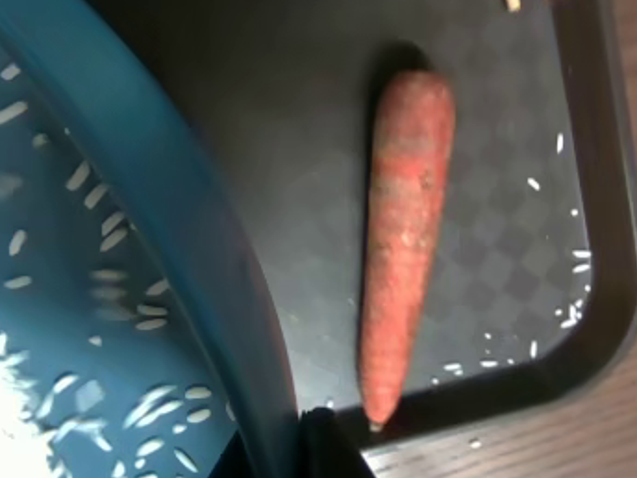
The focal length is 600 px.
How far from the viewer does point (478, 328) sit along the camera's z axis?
0.239m

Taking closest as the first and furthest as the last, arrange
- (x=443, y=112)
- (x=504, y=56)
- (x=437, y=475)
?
(x=443, y=112)
(x=504, y=56)
(x=437, y=475)

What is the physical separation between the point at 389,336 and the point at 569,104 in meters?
0.109

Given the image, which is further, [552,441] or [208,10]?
[552,441]

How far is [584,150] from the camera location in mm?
230

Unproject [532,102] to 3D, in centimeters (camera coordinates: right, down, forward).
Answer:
(7.9, -5.1, 22.7)

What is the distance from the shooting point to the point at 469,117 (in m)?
0.225

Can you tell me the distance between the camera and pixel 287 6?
0.692 feet

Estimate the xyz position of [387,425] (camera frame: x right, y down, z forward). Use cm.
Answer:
(2.6, 7.1, 23.4)

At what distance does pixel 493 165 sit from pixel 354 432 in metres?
0.115

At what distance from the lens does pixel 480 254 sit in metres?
0.234

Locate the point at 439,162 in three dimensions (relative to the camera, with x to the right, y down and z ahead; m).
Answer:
(0.040, -0.026, 0.203)

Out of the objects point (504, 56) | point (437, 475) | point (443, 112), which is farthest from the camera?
point (437, 475)

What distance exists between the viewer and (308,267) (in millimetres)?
227

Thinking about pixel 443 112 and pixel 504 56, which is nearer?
pixel 443 112

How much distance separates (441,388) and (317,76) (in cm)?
12.9

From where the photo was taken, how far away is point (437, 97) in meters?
0.199

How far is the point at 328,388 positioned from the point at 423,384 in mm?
37

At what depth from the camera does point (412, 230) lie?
0.672ft

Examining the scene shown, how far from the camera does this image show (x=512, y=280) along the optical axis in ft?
0.779

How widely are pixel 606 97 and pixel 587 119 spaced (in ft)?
0.034

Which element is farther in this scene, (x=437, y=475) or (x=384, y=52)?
(x=437, y=475)

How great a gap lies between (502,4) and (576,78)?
0.039 m
